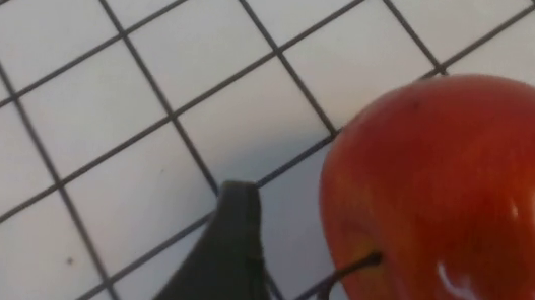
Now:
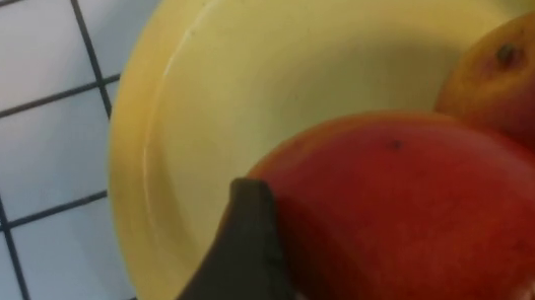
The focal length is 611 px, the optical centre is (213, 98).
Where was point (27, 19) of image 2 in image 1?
out of view
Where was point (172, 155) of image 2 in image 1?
out of view
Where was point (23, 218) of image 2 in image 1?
out of view
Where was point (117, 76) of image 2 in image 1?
out of view
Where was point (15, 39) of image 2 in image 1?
out of view
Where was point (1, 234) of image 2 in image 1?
out of view
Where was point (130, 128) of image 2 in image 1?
out of view
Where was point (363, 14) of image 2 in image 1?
out of view
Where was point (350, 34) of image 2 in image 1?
out of view
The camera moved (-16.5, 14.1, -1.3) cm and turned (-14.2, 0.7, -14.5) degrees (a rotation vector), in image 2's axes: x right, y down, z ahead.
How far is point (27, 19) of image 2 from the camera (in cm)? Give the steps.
Same point in image 1: out of view, so can't triangulate
Depth ~ 22.7 cm
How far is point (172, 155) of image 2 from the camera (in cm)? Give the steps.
Same point in image 1: out of view, so can't triangulate
Depth ~ 22.0 cm
